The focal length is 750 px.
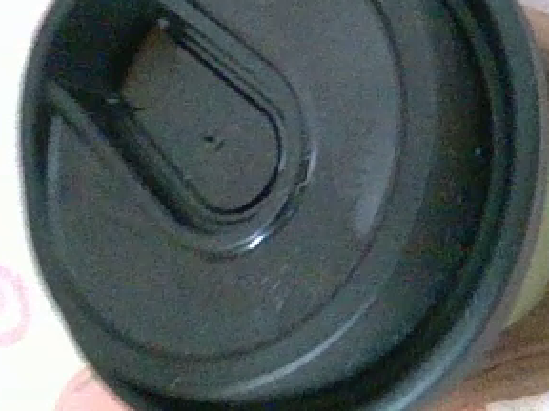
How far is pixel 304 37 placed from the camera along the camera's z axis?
104 mm

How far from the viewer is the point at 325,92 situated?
10.3cm

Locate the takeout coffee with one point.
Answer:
[275,166]

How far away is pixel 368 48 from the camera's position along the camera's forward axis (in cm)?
10.0

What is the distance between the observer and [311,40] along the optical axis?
104 millimetres
